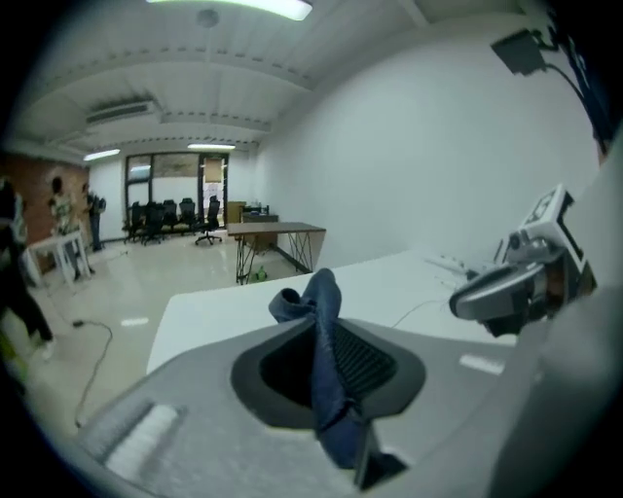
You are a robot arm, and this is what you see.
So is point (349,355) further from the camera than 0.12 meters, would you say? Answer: no
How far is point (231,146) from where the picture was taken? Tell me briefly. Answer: Point (231,146) sits about 2.96 meters away.
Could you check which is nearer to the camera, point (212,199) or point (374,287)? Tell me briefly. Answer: Going with point (374,287).
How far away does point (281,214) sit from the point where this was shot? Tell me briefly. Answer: Around 2.52 meters.
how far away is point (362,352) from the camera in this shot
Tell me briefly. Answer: Somewhere near 0.07 meters.
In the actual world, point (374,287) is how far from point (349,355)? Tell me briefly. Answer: It comes to 0.37 meters.
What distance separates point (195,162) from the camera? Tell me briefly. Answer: 3.18 meters.
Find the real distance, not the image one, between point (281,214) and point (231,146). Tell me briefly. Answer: Somewhere around 2.53 meters.
